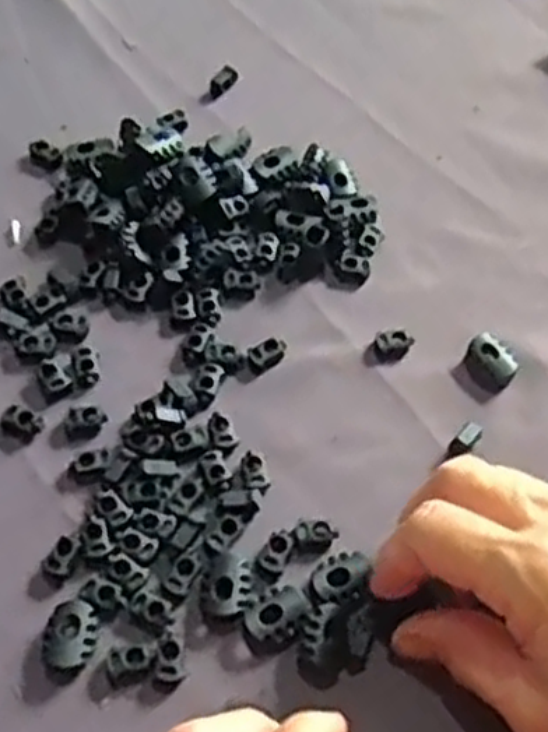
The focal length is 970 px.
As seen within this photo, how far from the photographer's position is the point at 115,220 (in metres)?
0.41

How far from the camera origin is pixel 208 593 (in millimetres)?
338

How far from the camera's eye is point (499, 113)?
46.3 cm

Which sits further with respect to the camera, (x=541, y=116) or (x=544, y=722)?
(x=541, y=116)

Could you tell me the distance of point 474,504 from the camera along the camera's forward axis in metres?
0.31

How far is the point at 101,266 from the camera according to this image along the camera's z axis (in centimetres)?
40.6

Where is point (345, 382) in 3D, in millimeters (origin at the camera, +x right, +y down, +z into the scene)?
(29, 6, 386)

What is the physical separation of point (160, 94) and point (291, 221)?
0.11 metres

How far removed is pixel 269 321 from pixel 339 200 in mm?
68

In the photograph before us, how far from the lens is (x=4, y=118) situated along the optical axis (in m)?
0.46

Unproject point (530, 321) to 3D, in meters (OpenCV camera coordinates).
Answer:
(0.109, -0.019, 0.404)

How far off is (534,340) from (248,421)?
125 millimetres

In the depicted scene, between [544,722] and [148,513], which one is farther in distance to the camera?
[148,513]

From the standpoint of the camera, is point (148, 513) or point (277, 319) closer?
point (148, 513)

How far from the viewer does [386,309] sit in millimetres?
404

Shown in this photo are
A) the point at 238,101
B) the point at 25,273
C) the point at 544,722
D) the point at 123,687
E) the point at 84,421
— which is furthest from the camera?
the point at 238,101

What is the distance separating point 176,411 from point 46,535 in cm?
6.3

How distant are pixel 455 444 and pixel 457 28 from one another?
248 millimetres

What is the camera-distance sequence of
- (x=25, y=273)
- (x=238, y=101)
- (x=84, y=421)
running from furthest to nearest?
(x=238, y=101) > (x=25, y=273) > (x=84, y=421)

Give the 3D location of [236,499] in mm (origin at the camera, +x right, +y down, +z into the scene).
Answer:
(-13, 48, 355)

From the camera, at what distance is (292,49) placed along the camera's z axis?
48.8 cm

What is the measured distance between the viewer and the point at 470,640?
0.31 metres

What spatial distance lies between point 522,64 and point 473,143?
0.226ft
